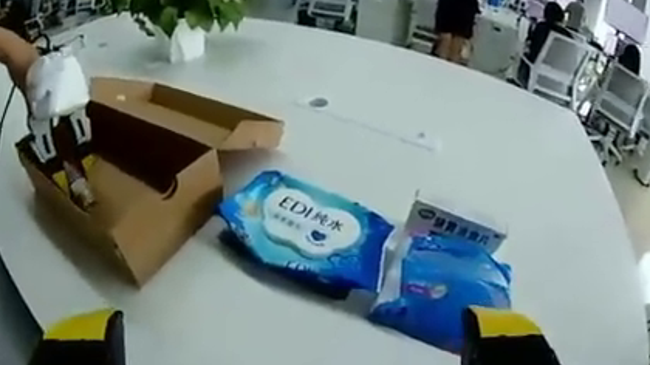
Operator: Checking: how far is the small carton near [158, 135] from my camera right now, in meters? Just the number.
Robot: 0.396
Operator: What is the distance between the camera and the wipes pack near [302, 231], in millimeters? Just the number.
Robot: 334
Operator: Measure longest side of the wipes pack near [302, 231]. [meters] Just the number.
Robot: 0.176
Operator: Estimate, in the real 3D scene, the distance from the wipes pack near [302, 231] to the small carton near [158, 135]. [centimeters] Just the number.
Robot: 22.2
